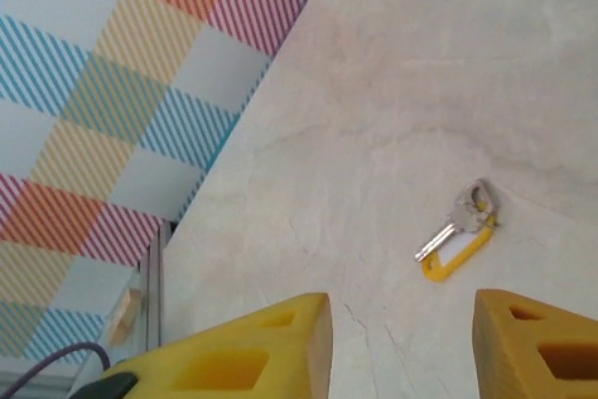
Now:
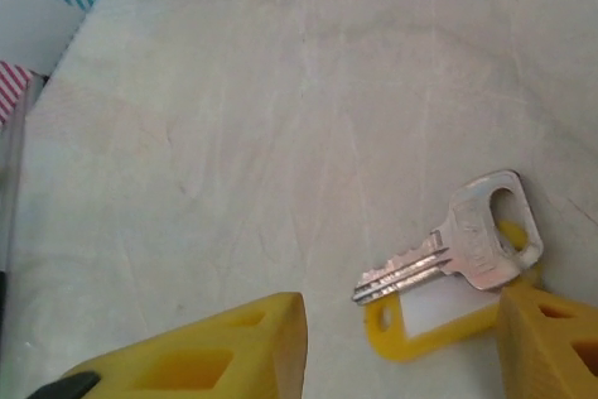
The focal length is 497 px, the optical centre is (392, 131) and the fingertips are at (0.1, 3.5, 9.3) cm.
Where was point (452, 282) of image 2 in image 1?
[459, 234]
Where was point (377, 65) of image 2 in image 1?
[414, 151]
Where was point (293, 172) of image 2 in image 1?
[375, 217]
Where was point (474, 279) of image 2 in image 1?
[468, 229]
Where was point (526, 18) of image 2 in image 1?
[478, 113]
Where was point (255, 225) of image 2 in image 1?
[356, 251]
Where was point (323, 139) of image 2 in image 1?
[390, 195]
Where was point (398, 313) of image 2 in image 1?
[437, 258]
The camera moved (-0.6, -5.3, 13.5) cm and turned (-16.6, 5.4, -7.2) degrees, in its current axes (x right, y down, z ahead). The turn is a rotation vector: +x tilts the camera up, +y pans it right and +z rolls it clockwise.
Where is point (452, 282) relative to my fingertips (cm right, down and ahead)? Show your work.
Same point in image 1: (459, 234)
Lens distortion: small
Corrected for the turn = (459, 234) rotated by (16.6, -5.4, 7.2) degrees = (407, 93)
Shift in y = 93 - 282 = -189 px
Pixels from centre = 93 - 131 = -38 px
Depth = (focal length * move down - pixels from centre * move ahead) / shift = (497 * (-5.3) - (-38) * 13.5) / (-189) = (-2634.1 - (-513)) / (-189) = -2121.1 / (-189) = 11.2 cm
Right of the camera = (x - centre x) * depth / focal length = (452 - 392) * 11.2 / 497 = 1.4 cm
Down from the camera = (y - centre y) * depth / focal length = (282 - 131) * 11.2 / 497 = 3.4 cm
From the fingertips = (right, down, depth) - fingertips = (1.4, 3.4, 11.2) - (0.1, 3.5, 9.3) = (1.3, -0.1, 1.9) cm
Would closing now pinch that exact spot? no
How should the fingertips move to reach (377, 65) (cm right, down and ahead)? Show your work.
Same point in image 1: (414, 151)
Lens distortion: small
Corrected for the turn = (414, 151) rotated by (16.6, -5.4, 7.2) degrees = (373, 4)
Shift in y = 4 - 65 = -61 px
Pixels from centre = 4 - 131 = -127 px
Depth = (focal length * move down - pixels from centre * move ahead) / shift = (497 * (-5.3) - (-127) * 13.5) / (-61) = (-2634.1 - (-1714.5)) / (-61) = -919.6 / (-61) = 15.1 cm
Right of the camera = (x - centre x) * depth / focal length = (377 - 392) * 15.1 / 497 = -0.5 cm
Down from the camera = (y - centre y) * depth / focal length = (65 - 131) * 15.1 / 497 = -2.0 cm
From the fingertips = (right, down, depth) - fingertips = (-0.5, -2.0, 15.1) - (0.1, 3.5, 9.3) = (-0.6, -5.5, 5.8) cm
Would closing now pinch that exact spot? no
